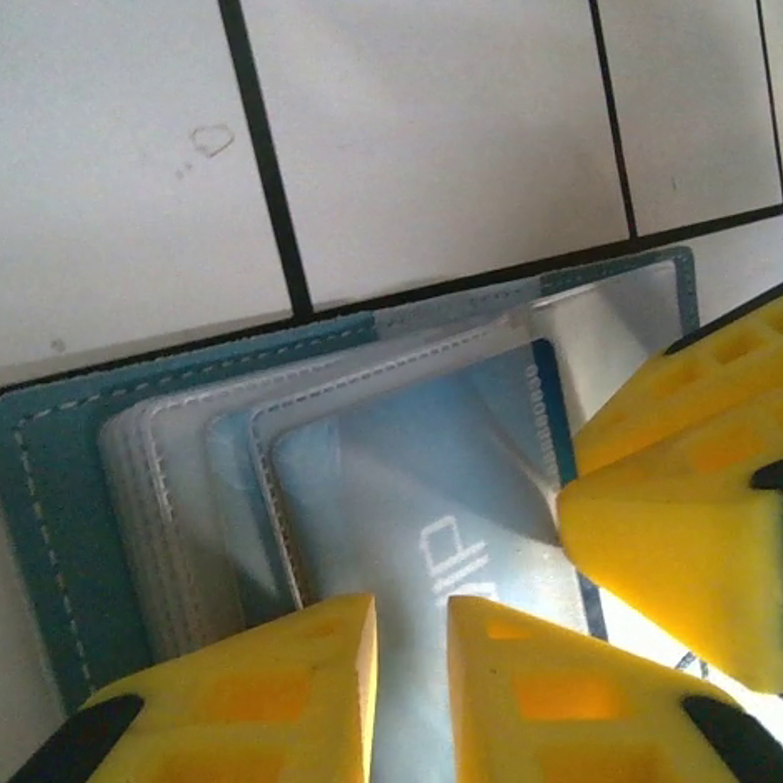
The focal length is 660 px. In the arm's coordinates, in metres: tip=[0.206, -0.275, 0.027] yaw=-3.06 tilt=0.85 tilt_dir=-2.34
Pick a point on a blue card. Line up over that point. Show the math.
Blue card: pixel (418, 508)
Going straight down, the gripper lands at: (384, 618)
Offset right in the picture ≈ 0.006 m
Offset up in the picture ≈ 0.016 m
Picture right, in the arm's axes = (cos(yaw), sin(yaw)) = (cos(-3.06), sin(-3.06)) = (-0.997, -0.082)
Picture up, in the arm's axes = (-sin(yaw), cos(yaw)) = (0.082, -0.997)
Move = offset right · picture right + offset up · picture up = 0.006 · (-0.997, -0.082) + 0.016 · (0.082, -0.997) = (-0.005, -0.016) m
New position = tip + move = (0.206, -0.275) + (-0.005, -0.016) = (0.201, -0.291) m
Length of the move = √((-0.005)² + (-0.016)²) = 0.017 m
Lined up before moving (within 0.02 m)? 0.017 < 0.02, so yes
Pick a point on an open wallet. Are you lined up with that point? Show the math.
Open wallet: pixel (37, 502)
Going straight down, the gripper lands at: (384, 618)
Offset right in the picture ≈ -0.045 m
Offset up in the picture ≈ 0.020 m
Picture right, in the arm's axes = (cos(yaw), sin(yaw)) = (cos(-3.06), sin(-3.06)) = (-0.997, -0.082)
Picture up, in the arm's axes = (-sin(yaw), cos(yaw)) = (0.082, -0.997)
Move = offset right · picture right + offset up · picture up = -0.045 · (-0.997, -0.082) + 0.020 · (0.082, -0.997) = (0.047, -0.016) m
New position = tip + move = (0.206, -0.275) + (0.047, -0.016) = (0.253, -0.291) m
Length of the move = √(0.047² + (-0.016)²) = 0.050 m
Lined up (within 0.02 m)? 0.050 ≥ 0.02, so no
